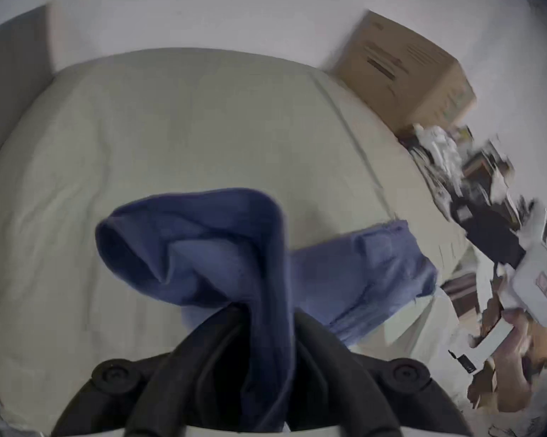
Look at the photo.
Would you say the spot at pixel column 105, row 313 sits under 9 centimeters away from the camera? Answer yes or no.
no
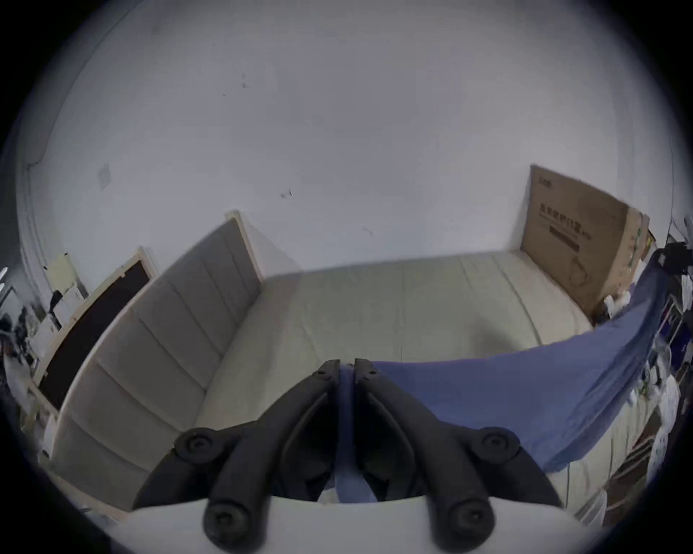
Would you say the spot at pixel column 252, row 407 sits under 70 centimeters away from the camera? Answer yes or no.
yes
